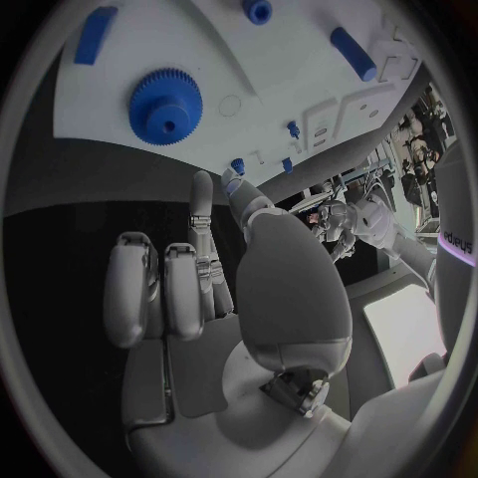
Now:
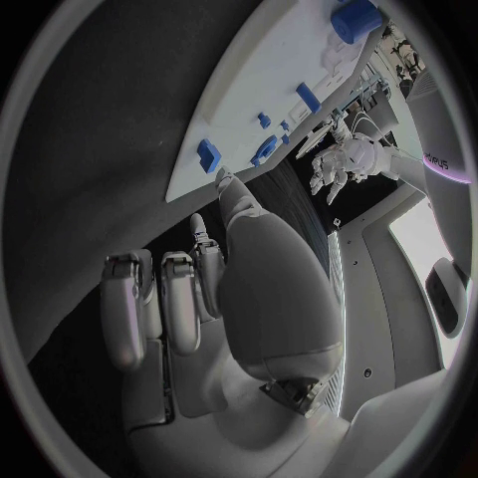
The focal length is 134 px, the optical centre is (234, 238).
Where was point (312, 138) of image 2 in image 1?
[307, 200]
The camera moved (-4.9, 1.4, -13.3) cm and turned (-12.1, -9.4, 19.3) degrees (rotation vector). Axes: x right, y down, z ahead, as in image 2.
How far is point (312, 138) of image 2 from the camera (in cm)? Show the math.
Same point in image 1: (307, 200)
Lens distortion: too large to triangulate
Estimated depth ≈ 130.6 cm
